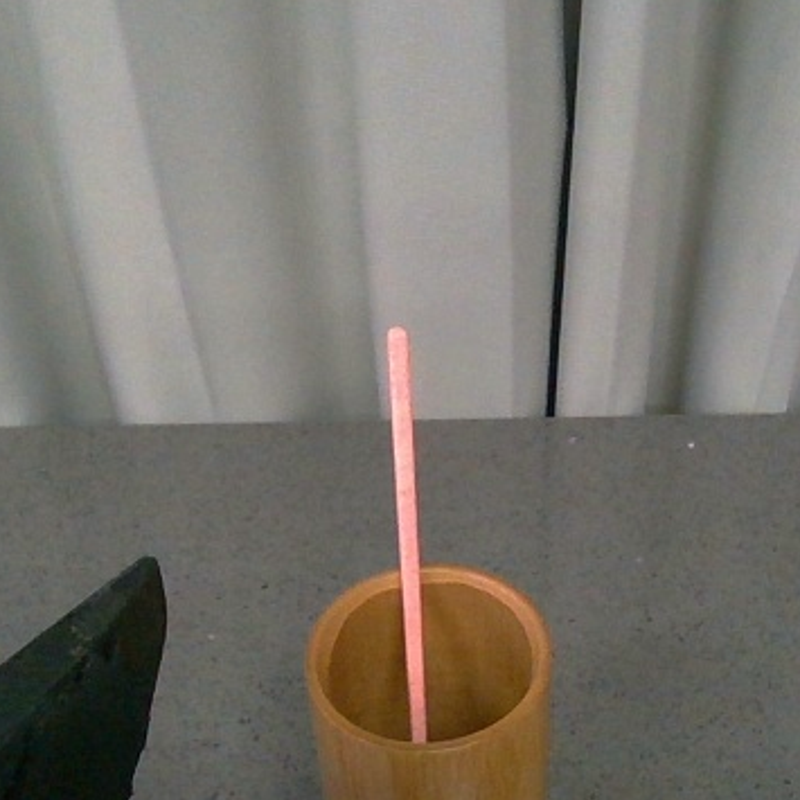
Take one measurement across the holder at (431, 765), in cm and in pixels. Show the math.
Physical span ≈ 7.3 cm
Edges: (316, 739), (548, 739)
Span in the image = 548 − 316 = 232 px
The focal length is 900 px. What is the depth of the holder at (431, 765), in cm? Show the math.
Depth = focal length × physical span ÷ span in the image = 900 × 7.3 ÷ 232 = 28.3 cm
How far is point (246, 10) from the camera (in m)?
0.53
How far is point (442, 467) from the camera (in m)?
0.60
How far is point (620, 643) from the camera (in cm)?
46.3
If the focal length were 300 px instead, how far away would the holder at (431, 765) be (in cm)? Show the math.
Depth = focal length × physical span ÷ span in the image = 300 × 7.3 ÷ 232 = 9.4 cm
